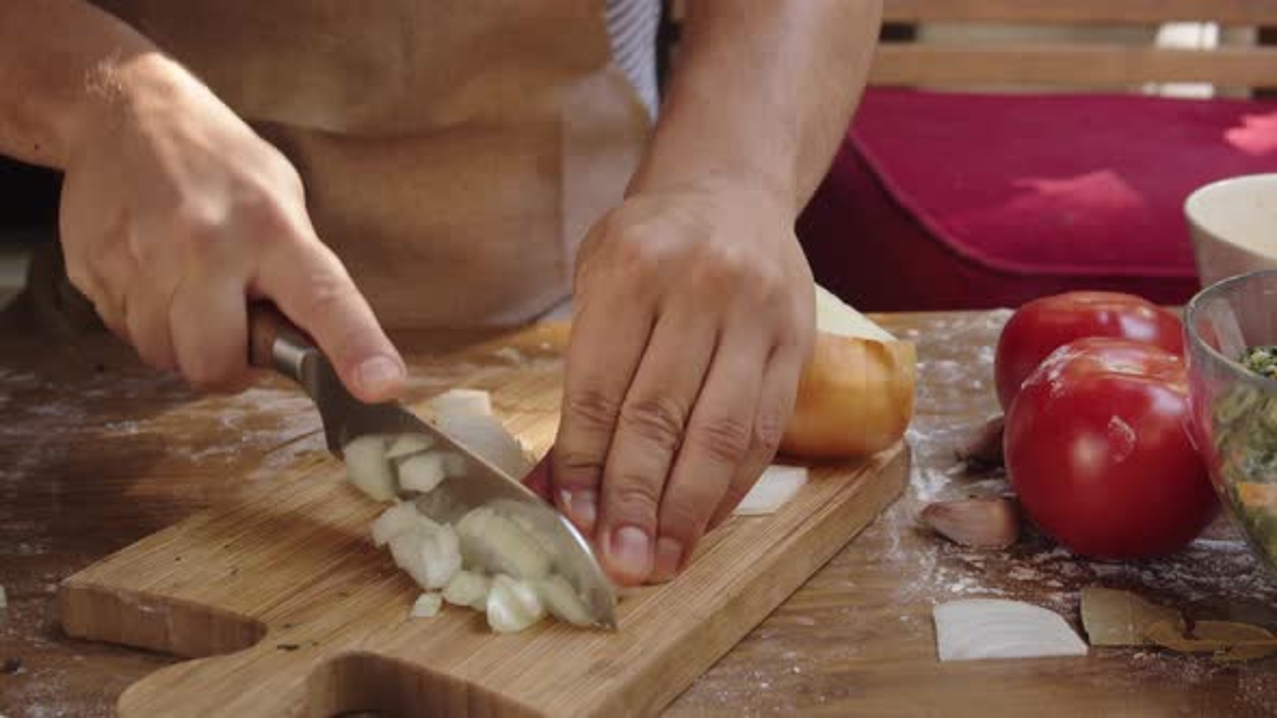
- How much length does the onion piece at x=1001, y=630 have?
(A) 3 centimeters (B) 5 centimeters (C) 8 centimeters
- (B)
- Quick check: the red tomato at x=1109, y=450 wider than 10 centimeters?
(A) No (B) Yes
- (A)
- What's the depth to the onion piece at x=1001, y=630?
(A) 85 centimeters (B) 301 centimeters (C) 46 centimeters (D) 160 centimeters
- (A)
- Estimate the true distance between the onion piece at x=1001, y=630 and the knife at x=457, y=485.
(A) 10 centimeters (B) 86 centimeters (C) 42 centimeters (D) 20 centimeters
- (D)
